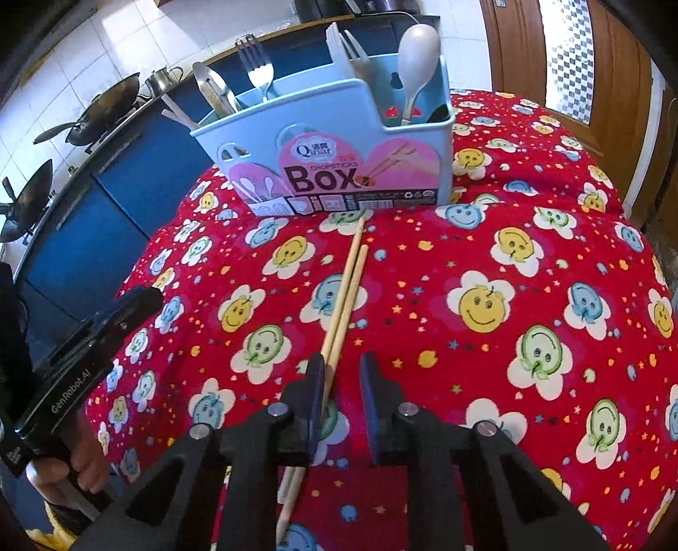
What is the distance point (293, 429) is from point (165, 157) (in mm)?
759

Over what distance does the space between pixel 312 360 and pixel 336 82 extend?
144 millimetres

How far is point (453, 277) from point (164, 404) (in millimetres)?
223

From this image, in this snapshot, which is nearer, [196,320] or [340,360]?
[340,360]

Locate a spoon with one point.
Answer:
(418, 51)

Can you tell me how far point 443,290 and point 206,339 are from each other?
0.545 ft

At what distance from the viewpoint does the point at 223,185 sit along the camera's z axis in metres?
0.306

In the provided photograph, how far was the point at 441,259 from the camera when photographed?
0.150m

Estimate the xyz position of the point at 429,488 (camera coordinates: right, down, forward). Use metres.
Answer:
(0.021, 0.046, 0.046)

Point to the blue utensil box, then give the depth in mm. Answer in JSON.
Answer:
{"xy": [331, 140], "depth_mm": 144}

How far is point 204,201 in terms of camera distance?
12.29 inches

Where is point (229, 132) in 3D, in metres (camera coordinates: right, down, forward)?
(-0.079, -0.116, 0.147)

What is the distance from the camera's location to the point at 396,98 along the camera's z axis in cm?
15.5

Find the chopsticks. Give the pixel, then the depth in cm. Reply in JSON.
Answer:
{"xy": [345, 292], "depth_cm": 15.6}

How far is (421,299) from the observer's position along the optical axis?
5.54 inches

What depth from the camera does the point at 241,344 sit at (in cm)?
16.2

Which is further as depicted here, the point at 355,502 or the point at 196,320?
the point at 196,320

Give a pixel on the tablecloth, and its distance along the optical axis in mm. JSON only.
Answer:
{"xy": [487, 263], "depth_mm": 139}

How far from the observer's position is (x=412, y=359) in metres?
0.125

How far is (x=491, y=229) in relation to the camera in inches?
5.88

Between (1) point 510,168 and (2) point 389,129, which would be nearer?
(2) point 389,129
